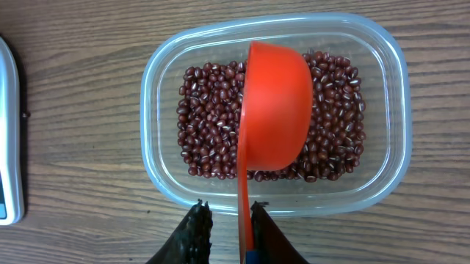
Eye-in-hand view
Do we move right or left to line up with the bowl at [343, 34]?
Easy: right.
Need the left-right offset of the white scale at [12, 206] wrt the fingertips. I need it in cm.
Looks like 22.6cm to the left.
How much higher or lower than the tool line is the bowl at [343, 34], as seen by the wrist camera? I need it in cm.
Move 6.5cm up.
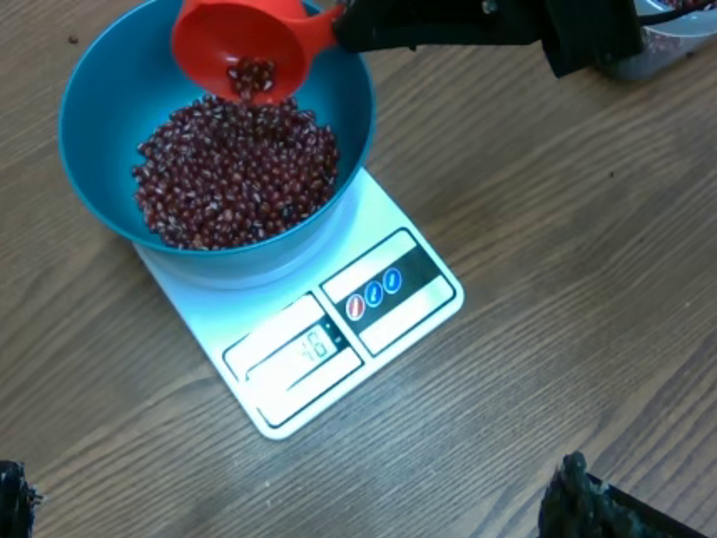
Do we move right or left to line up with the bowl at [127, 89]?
Easy: left.
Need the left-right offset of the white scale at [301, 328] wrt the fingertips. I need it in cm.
Looks like 0.5cm to the right.
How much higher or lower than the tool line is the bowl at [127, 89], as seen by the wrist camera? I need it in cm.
Move 4.4cm up.
